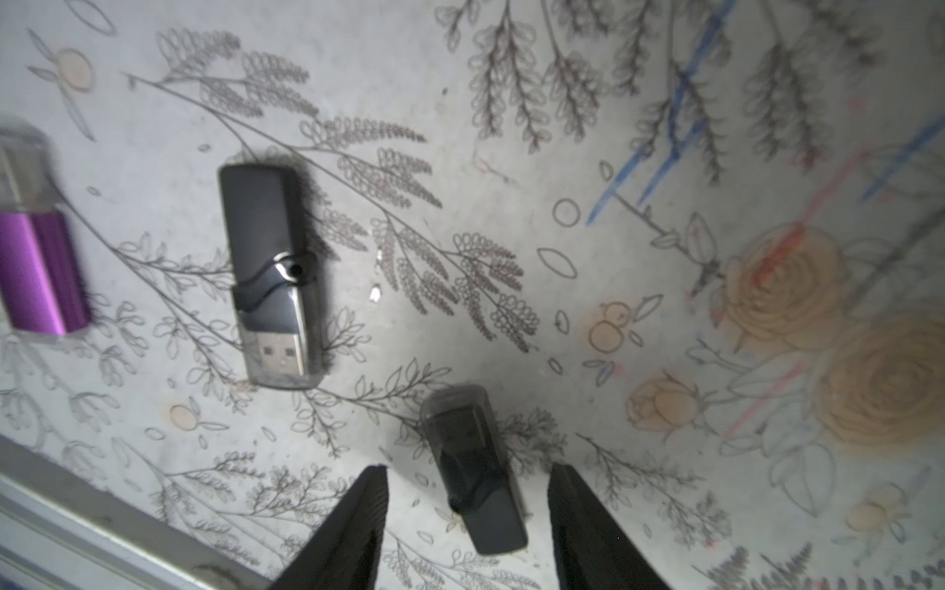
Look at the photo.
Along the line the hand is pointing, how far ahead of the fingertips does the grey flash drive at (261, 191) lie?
14 mm.
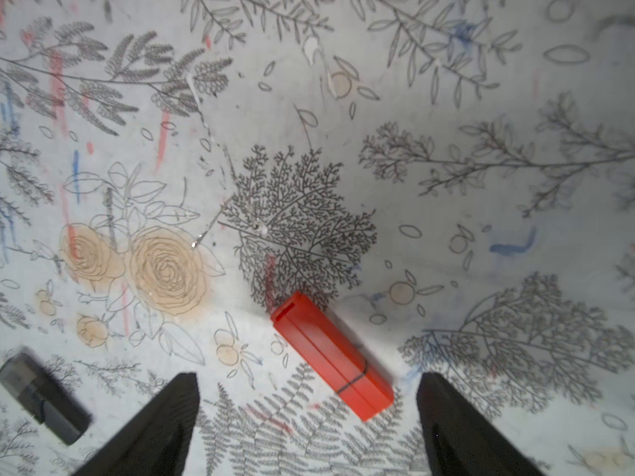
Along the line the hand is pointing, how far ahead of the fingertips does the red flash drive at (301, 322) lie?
21 mm.
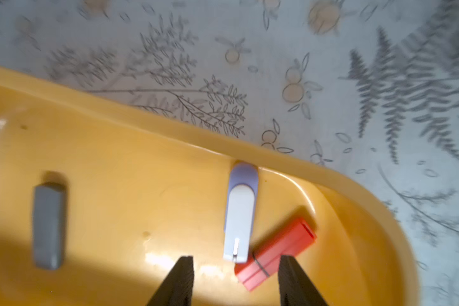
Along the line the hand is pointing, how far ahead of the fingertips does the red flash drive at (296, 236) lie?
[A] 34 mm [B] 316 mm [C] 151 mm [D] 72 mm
A
